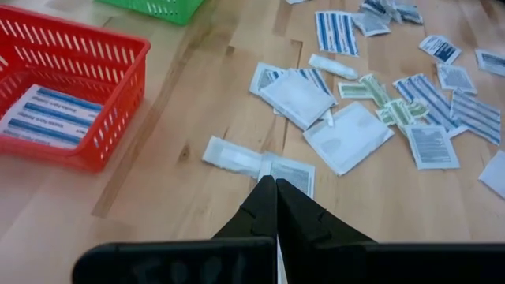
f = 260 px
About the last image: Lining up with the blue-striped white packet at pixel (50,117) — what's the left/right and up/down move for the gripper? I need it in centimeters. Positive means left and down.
(+18.4, -0.3)

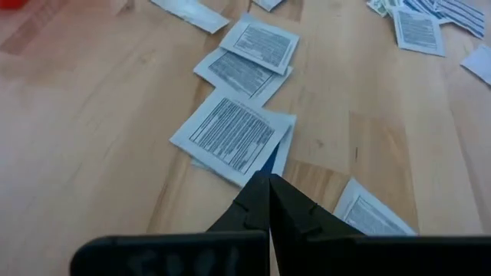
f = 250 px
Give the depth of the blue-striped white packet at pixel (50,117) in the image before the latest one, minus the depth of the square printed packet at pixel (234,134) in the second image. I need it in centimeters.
7.1

